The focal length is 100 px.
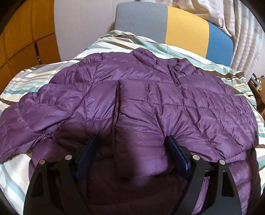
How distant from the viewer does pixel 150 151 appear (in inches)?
3.54

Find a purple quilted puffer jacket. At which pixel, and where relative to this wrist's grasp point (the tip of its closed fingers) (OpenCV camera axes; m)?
(149, 106), offset (0.021, -0.041, -0.003)

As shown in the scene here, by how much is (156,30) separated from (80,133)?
0.788m

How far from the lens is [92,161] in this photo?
8.9 cm

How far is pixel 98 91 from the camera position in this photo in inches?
5.27

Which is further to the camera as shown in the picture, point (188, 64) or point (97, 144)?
point (188, 64)

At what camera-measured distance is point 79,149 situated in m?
0.075

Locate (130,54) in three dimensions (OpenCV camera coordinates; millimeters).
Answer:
(-5, -134, 216)

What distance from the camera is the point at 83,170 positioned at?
65mm

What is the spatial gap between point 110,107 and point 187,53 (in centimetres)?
76.7

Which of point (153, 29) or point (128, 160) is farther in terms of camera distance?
point (153, 29)

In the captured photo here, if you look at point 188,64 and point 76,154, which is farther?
point 188,64

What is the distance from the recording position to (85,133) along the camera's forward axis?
4.02 inches

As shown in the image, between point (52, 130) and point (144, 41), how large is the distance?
2.295 ft

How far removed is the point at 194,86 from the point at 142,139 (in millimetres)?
177

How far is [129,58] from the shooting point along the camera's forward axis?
0.201 metres

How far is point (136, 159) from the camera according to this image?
0.083 m

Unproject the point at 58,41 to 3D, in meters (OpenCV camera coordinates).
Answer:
(-1.020, -0.953, 0.878)
